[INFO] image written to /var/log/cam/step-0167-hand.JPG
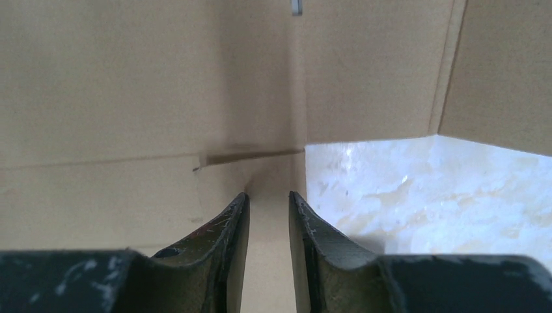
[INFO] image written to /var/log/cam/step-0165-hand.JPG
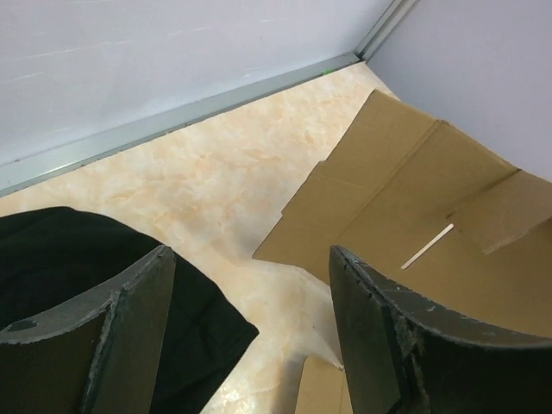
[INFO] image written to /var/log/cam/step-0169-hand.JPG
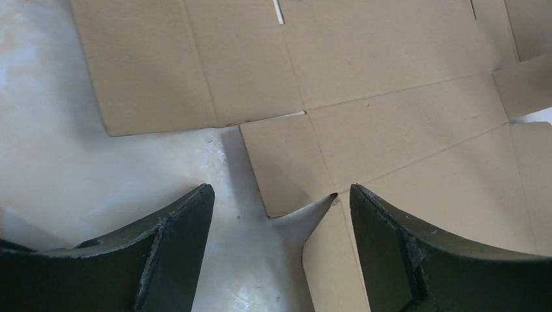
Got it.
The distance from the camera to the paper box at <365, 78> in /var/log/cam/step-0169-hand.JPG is 215 mm.
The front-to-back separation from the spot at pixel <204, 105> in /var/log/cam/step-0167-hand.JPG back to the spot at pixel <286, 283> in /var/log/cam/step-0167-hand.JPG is 54 mm.
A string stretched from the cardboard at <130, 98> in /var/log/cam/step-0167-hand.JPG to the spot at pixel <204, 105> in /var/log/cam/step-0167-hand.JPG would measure 36 mm.
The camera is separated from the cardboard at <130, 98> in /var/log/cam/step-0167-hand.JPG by 135 mm.
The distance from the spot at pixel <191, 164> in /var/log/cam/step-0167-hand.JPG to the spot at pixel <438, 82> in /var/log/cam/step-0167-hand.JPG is 129 mm.
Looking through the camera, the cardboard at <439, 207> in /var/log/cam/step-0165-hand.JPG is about 283 mm away.
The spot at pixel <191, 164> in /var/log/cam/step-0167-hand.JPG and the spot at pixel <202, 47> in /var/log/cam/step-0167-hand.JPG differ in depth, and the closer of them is the spot at pixel <202, 47> in /var/log/cam/step-0167-hand.JPG.
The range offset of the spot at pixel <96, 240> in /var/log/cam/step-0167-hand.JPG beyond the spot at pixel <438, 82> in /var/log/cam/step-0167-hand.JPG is 40 mm.
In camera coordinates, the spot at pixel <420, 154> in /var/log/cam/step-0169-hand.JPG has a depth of 235 mm.
